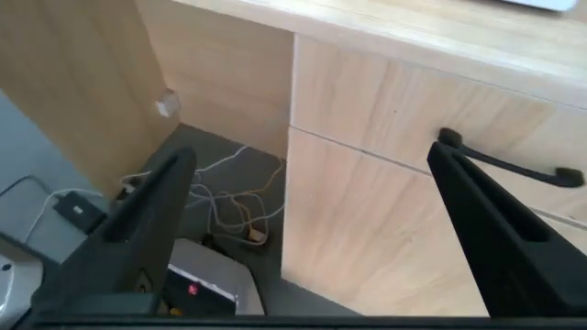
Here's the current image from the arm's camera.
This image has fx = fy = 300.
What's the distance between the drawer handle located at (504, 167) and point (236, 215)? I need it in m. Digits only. 0.976
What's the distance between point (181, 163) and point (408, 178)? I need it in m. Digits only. 0.336
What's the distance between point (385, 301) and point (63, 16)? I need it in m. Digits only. 1.107
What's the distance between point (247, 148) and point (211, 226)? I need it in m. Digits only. 0.361
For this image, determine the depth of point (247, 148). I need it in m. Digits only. 1.300
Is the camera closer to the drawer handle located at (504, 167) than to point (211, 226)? Yes
